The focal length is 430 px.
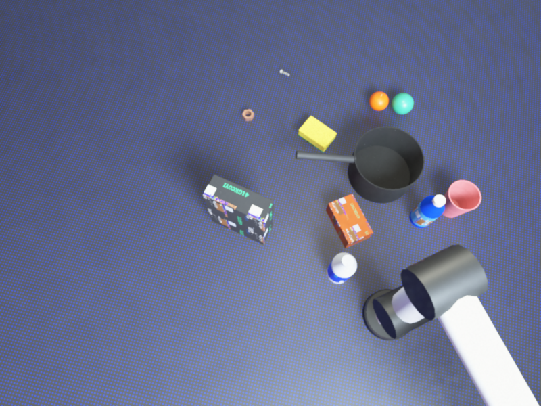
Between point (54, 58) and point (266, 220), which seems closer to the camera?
point (266, 220)

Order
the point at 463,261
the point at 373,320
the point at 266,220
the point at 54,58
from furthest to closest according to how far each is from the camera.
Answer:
the point at 54,58 > the point at 373,320 > the point at 266,220 > the point at 463,261

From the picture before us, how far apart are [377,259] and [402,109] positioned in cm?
48.0

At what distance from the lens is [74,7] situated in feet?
5.026

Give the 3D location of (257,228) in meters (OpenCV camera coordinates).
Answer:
(-0.032, 0.065, 1.119)

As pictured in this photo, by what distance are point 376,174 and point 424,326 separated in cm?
45.8

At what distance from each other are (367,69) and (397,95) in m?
0.161

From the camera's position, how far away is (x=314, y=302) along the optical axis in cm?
120.3

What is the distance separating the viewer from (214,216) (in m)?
1.211

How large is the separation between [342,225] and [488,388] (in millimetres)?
560

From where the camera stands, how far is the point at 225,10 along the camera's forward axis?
1.539 meters

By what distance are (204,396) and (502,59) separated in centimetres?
142.9

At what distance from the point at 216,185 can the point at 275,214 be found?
269mm

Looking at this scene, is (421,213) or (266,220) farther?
(421,213)

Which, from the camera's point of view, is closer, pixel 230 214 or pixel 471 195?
pixel 230 214

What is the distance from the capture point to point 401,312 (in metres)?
0.958

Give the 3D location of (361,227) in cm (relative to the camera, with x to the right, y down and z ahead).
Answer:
(25.5, 6.7, 121.5)

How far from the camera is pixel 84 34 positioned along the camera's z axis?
149.3cm

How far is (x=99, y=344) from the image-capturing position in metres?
1.155

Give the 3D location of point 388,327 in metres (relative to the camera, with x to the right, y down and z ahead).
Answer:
(0.280, 0.295, 1.031)

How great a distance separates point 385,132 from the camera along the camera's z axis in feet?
4.221

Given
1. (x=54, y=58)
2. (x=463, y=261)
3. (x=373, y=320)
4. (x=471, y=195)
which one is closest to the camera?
(x=463, y=261)

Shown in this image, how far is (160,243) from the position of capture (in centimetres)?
125.1
